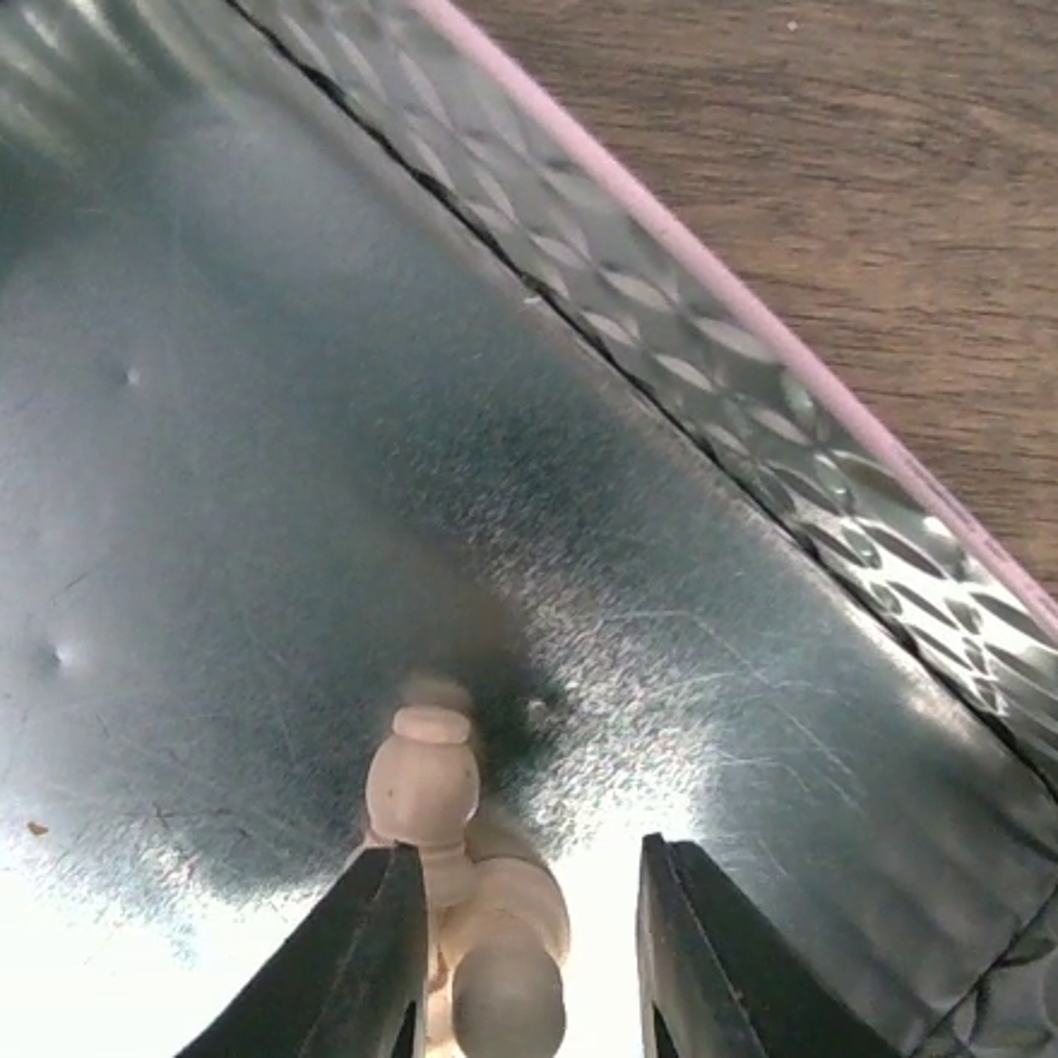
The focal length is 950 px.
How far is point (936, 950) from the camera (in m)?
0.12
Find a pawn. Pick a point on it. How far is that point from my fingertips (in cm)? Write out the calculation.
Where the fingertips would meet: pixel (535, 899), depth ≈ 9.5 cm
Pawn: pixel (506, 934), depth ≈ 9.9 cm
Ahead = object depth - fingertip depth = 9.9 - 9.5 = 0.4 cm
Right of the fingertips ≈ -0.3 cm
Down from the fingertips ≈ 0.5 cm
Total distance = √(ahead² + right² + down²) = √(0.4² + (-0.3)² + 0.5²) = 0.7 cm
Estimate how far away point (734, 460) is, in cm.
11.0
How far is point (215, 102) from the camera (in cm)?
11.2
